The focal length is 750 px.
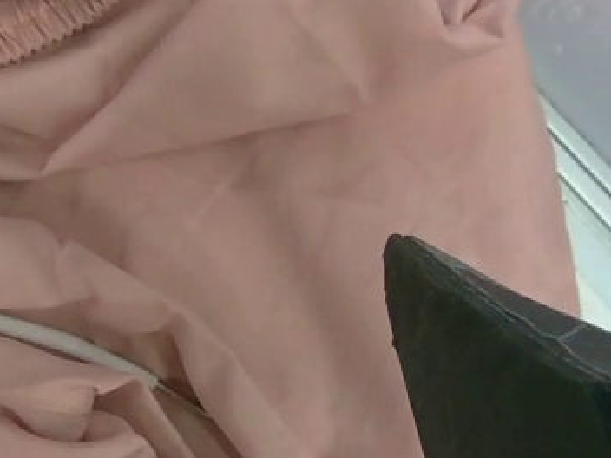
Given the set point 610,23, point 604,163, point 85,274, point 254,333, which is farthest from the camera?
point 604,163

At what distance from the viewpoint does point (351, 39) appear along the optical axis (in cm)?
21.7

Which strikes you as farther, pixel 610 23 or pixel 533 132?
pixel 610 23

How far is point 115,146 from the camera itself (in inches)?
8.16

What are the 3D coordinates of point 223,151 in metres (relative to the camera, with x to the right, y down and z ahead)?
(-0.026, -0.024, 0.234)

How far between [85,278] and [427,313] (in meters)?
0.11

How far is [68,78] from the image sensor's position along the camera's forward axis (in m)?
0.20

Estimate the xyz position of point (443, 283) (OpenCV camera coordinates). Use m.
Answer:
(0.021, 0.008, 0.124)

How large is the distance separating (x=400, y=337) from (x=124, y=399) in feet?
0.29

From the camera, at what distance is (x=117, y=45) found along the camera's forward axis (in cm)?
20.4

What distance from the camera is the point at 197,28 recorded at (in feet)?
0.65

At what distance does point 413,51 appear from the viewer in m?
0.22

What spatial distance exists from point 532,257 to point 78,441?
15.6cm

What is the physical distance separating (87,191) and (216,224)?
40 millimetres

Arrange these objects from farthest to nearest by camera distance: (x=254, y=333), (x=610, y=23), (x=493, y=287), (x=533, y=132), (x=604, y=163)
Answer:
(x=604, y=163), (x=610, y=23), (x=533, y=132), (x=254, y=333), (x=493, y=287)

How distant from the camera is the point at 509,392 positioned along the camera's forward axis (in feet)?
0.33

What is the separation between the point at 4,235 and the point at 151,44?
0.222 feet

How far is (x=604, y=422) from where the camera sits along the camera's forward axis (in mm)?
81

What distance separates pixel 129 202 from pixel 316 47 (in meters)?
0.07

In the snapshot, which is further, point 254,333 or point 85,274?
point 254,333

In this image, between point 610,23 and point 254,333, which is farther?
point 610,23

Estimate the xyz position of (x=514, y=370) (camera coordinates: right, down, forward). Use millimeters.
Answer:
(25, 17, 100)

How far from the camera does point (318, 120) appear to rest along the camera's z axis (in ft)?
0.81
